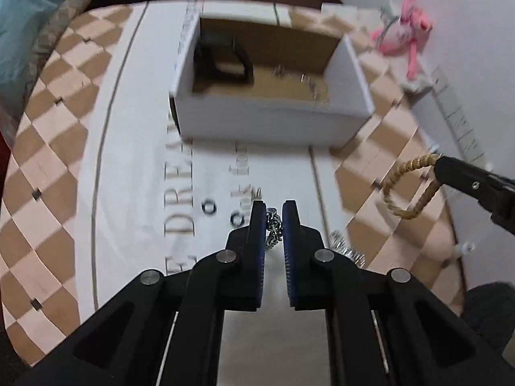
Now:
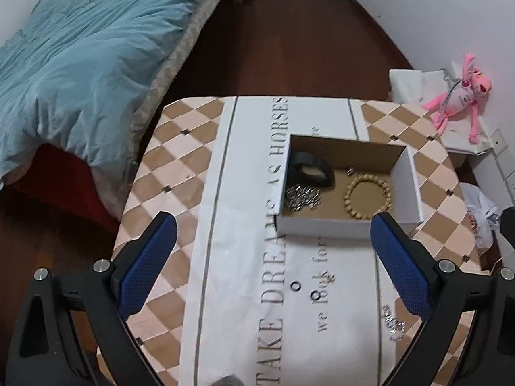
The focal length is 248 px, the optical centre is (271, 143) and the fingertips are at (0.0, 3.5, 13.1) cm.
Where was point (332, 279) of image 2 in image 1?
[258, 194]
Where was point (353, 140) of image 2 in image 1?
[278, 26]
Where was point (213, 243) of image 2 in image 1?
[104, 156]
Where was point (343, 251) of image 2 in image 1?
[269, 159]
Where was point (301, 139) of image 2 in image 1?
[213, 23]
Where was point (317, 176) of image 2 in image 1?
[233, 71]
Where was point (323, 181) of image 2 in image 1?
[240, 76]
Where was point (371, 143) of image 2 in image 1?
[299, 31]
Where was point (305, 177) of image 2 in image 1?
[218, 72]
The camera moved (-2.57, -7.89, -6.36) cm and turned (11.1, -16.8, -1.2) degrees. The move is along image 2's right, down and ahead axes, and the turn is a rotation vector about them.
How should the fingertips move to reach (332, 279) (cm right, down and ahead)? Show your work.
Match in image 1: (258, 194)
Lens distortion: too large to triangulate
Depth ≈ 27.4 cm
Right of the camera ≈ 7.7 cm
Down from the camera ≈ 17.2 cm
From the fingertips = (right, down, depth) - fingertips = (7.7, 17.2, 27.4) - (0.0, 3.5, 13.1) = (7.7, 13.7, 14.3) cm
If I closed now, would that point be between the fingertips? no
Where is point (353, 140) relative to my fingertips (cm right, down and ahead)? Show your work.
Match in image 1: (278, 26)
Lens distortion: too large to triangulate
Depth ≈ 32.7 cm
Right of the camera ≈ 11.3 cm
Down from the camera ≈ -0.4 cm
From the fingertips = (right, down, depth) - fingertips = (11.3, -0.4, 32.7) - (0.0, 3.5, 13.1) = (11.3, -3.9, 19.6) cm
If I closed now, would that point be between the fingertips? no
